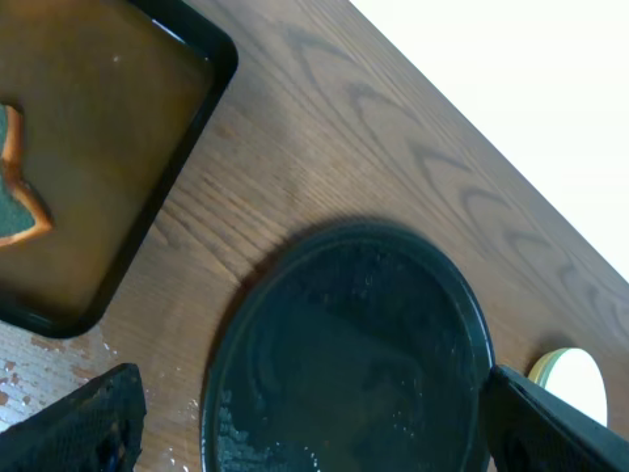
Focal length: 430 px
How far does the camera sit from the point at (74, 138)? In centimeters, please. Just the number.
31.7
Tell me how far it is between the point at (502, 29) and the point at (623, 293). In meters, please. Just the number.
0.571
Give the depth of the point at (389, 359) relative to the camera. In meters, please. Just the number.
0.454
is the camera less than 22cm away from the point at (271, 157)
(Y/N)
N
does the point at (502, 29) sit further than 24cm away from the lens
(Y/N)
Y
